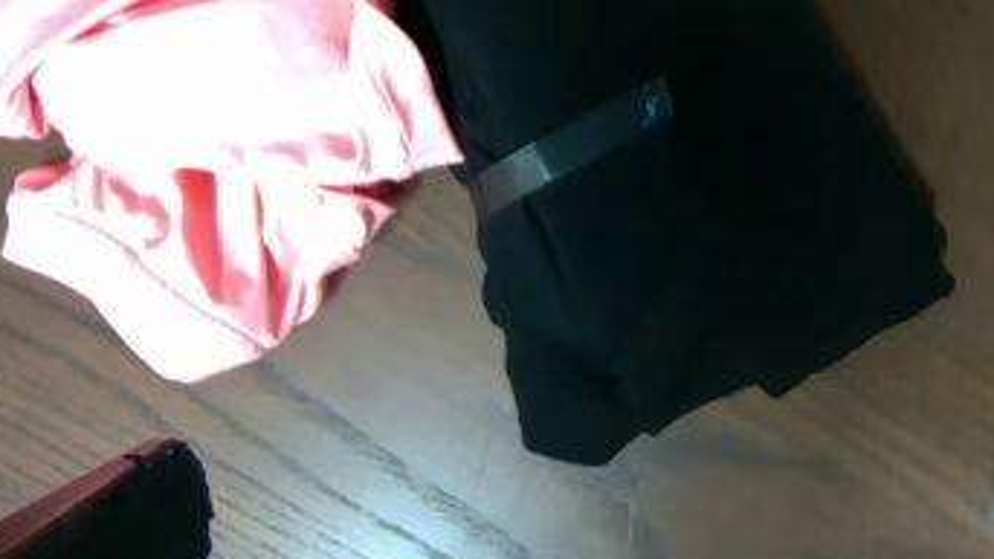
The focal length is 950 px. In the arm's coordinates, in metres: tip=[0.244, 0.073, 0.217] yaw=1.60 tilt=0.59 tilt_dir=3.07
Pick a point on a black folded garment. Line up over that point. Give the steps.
Black folded garment: at (673, 152)
Where the gripper would land: (587, 351)
Error right in the picture ≈ 0.025 m
Error up in the picture ≈ 0.058 m
Picture right, in the arm's axes = (cos(yaw), sin(yaw)) = (cos(1.60), sin(1.60)) = (-0.029, 1.000)
Picture up, in the arm's axes = (-sin(yaw), cos(yaw)) = (-1.000, -0.029)
Move = error right * picture right + error up * picture up = 0.025 * (-0.029, 1.000) + 0.058 * (-1.000, -0.029) = (-0.059, 0.023) m
New position = tip + move = (0.244, 0.073) + (-0.059, 0.023) = (0.185, 0.096) m
Length of the move = sqrt((-0.059)^2 + 0.023^2) = 0.063 m
Lined up to begin with (within 0.02 m)? 0.063 >= 0.02, so no
